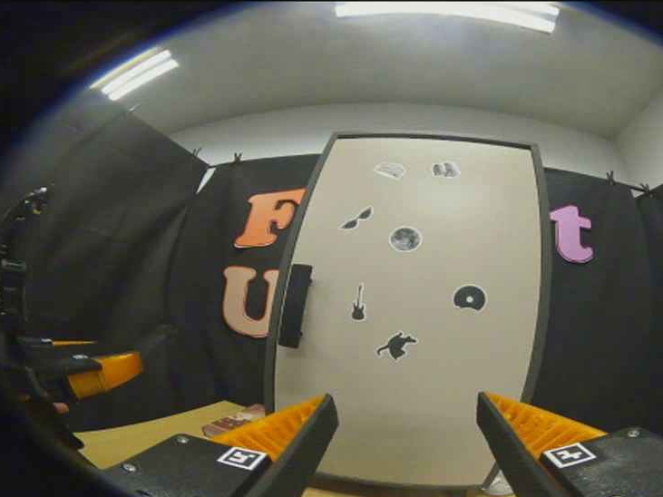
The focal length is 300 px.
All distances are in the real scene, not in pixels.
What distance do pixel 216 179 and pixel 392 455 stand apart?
49.24 inches

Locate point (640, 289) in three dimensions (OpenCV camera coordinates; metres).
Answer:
(1.007, 0.112, 0.536)

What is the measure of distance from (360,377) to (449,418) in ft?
0.41

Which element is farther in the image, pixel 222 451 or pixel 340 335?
pixel 340 335

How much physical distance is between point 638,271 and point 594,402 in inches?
21.27

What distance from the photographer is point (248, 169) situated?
3.901 ft

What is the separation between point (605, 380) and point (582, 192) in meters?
0.75

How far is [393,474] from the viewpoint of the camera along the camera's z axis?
10.25 inches

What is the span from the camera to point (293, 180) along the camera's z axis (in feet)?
3.70

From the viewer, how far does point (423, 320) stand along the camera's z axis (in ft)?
1.05

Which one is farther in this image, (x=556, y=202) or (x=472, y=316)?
(x=556, y=202)

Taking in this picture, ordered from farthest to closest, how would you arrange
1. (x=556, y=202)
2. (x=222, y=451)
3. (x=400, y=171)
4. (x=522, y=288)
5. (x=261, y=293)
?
1. (x=261, y=293)
2. (x=556, y=202)
3. (x=400, y=171)
4. (x=522, y=288)
5. (x=222, y=451)

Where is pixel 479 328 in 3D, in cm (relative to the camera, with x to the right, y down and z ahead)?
(17.2, 10.6, 29.6)

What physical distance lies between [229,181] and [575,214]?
1328 millimetres

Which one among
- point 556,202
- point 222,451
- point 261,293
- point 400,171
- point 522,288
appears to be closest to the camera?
point 222,451

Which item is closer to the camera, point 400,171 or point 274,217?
point 400,171

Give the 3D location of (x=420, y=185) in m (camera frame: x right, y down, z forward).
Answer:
(0.123, -0.106, 0.394)

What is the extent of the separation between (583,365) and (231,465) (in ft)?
3.19

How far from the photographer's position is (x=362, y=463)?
277 mm

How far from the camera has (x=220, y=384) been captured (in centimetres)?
103.2

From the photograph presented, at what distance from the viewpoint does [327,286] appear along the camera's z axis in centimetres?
37.4

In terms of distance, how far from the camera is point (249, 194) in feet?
3.77

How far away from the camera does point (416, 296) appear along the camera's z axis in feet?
1.10
